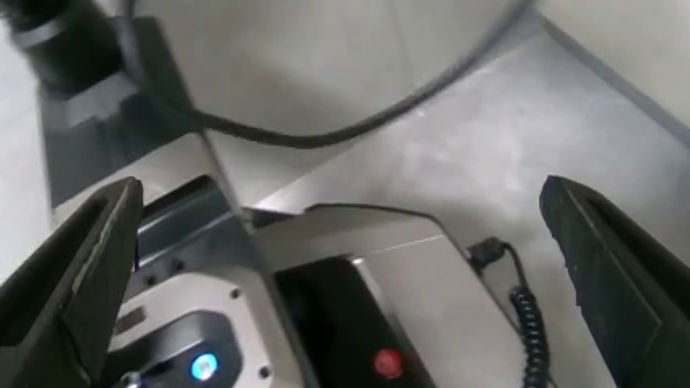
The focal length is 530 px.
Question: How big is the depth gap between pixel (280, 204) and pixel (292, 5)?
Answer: 11.0 inches

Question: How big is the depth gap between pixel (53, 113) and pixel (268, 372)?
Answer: 7.4 inches

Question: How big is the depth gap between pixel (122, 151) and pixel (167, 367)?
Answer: 4.8 inches

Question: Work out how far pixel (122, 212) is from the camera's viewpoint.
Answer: 4.5 inches

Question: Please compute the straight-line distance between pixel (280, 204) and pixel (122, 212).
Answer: 34.5 inches

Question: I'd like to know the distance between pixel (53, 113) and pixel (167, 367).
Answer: 12.7 inches

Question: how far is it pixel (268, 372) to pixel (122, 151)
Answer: 10.2 inches

